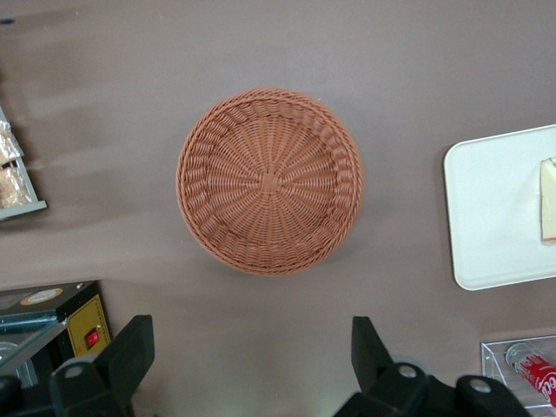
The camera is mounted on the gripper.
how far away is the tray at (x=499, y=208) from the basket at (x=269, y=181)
40.0 centimeters
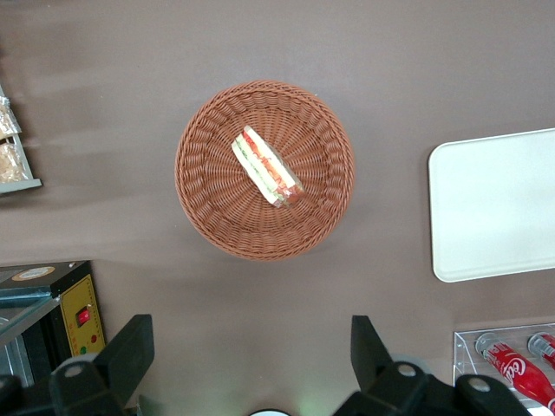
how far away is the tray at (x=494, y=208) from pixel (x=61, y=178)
79.5 centimeters
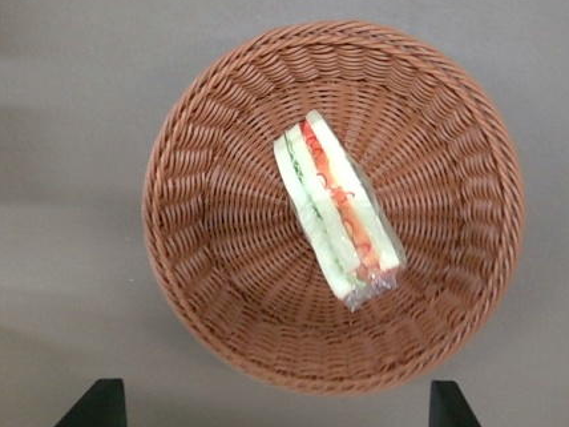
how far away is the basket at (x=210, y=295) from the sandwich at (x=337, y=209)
15.2 centimeters
